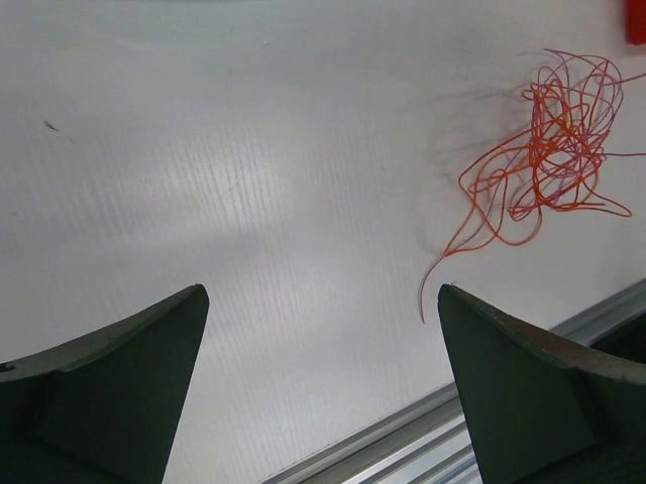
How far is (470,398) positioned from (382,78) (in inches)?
9.63

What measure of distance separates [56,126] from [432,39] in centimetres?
26.7

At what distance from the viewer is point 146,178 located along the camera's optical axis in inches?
9.17

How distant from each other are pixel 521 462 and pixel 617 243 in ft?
1.599

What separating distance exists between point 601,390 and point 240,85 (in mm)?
245

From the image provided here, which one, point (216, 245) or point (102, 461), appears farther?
point (216, 245)

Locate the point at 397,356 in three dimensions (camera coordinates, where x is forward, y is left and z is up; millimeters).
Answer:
(339, -62, -93)

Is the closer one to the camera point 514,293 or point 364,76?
point 364,76

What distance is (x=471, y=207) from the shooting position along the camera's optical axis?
35.0cm

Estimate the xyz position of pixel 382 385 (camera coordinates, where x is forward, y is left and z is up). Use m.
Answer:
(0.337, -0.048, -0.117)

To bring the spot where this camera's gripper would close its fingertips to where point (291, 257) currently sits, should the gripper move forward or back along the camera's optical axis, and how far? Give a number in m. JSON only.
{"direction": "forward", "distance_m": 0.132}

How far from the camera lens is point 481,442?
0.359 ft

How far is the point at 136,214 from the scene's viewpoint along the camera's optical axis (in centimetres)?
23.3

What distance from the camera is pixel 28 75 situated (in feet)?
0.662

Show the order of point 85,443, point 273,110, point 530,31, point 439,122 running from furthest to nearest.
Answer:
point 530,31 > point 439,122 > point 273,110 > point 85,443

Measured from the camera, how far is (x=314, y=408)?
1.018 ft

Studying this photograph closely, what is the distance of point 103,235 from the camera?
22.7 centimetres

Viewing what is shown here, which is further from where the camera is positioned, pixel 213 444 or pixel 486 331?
pixel 213 444

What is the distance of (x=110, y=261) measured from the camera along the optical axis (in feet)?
0.757

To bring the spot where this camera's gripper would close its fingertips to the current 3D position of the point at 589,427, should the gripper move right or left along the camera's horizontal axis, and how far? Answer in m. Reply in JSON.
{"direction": "right", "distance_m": 0.045}

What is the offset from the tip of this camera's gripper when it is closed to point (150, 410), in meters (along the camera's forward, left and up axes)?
(-0.046, 0.044, -0.026)

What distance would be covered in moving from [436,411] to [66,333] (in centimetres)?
31.2

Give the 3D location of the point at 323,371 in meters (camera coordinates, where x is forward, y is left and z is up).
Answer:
(0.308, 0.002, -0.096)

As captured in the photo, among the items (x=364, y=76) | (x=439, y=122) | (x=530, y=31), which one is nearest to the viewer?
(x=364, y=76)

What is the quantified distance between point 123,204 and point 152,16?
10.8 cm

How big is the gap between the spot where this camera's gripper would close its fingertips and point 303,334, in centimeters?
15.4

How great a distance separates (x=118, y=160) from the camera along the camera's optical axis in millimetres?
225
